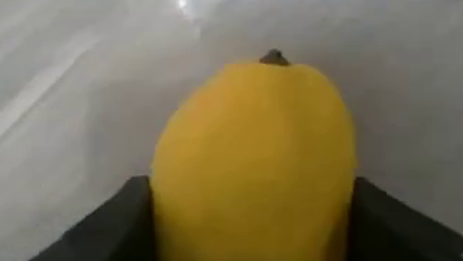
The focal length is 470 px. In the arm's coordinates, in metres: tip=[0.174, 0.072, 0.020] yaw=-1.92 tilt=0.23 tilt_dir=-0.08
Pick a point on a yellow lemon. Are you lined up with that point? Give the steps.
Yellow lemon: at (252, 202)
Going straight down, the gripper lands at: (248, 202)
Offset right in the image ≈ 0.001 m
Offset up in the image ≈ 0.007 m
Image right, in the arm's axes = (cos(yaw), sin(yaw)) = (cos(-1.92), sin(-1.92)) = (-0.342, -0.940)
Image up, in the arm's axes = (-sin(yaw), cos(yaw)) = (0.940, -0.342)
Move = offset right × image right + offset up × image up = 0.001 × (-0.342, -0.940) + 0.007 × (0.940, -0.342) = (0.006, -0.003) m
Goal = tip + move = (0.174, 0.072) + (0.006, -0.003) = (0.180, 0.069) m
Length of the move = √(0.006² + (-0.003)²) = 0.007 m
Lined up (within 0.02 m)? 0.007 < 0.02, so yes
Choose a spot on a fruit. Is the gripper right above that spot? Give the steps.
Fruit: at (172, 218)
Going straight down, the gripper lands at: (248, 202)
Offset right in the image ≈ -0.015 m
Offset up in the image ≈ 0.002 m
Image right, in the arm's axes = (cos(yaw), sin(yaw)) = (cos(-1.92), sin(-1.92)) = (-0.342, -0.940)
Image up, in the arm's axes = (-sin(yaw), cos(yaw)) = (0.940, -0.342)
Move = offset right × image right + offset up × image up = -0.015 × (-0.342, -0.940) + 0.002 × (0.940, -0.342) = (0.007, 0.013) m
Goal = tip + move = (0.174, 0.072) + (0.007, 0.013) = (0.181, 0.085) m
Length of the move = √(0.007² + 0.013²) = 0.015 m
Lined up (within 0.02 m)? 0.015 < 0.02, so yes
